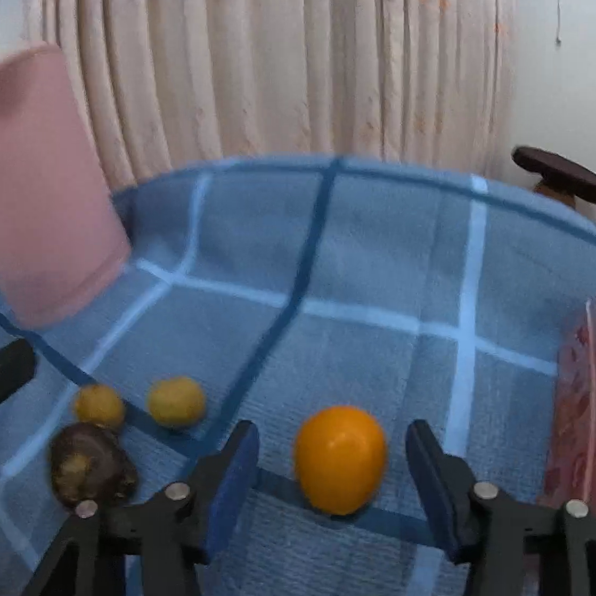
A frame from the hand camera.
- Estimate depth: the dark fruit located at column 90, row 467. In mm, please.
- Roughly 101 mm from the viewpoint.
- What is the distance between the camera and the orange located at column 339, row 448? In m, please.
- 0.107 m, roughly.
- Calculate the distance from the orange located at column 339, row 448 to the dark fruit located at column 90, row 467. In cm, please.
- 10.3 cm or so.
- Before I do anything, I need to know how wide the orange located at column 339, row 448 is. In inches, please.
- I'd say 1.3 in.
